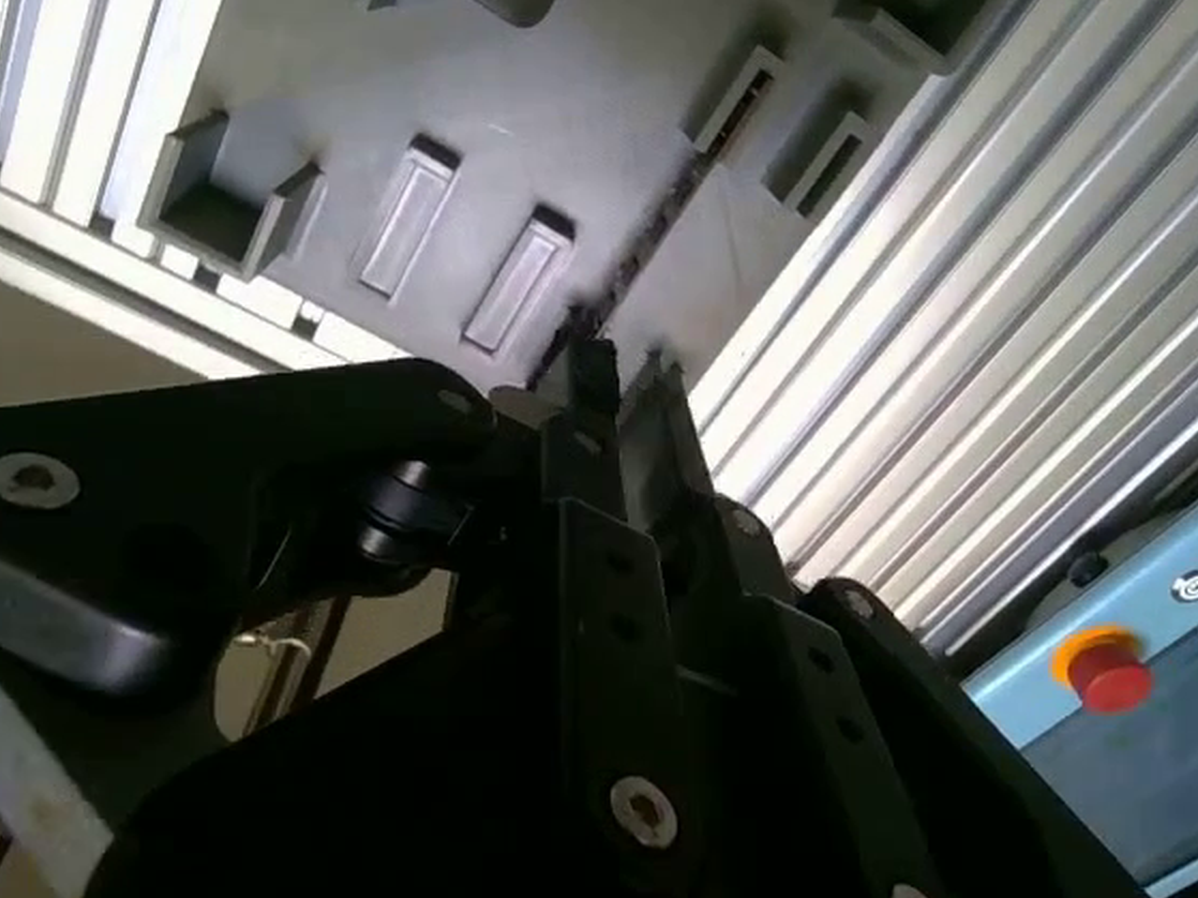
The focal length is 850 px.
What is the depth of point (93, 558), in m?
0.066
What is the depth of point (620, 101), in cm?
28.2
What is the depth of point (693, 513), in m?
0.118
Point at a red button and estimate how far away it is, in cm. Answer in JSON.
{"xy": [1111, 682], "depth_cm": 34.5}
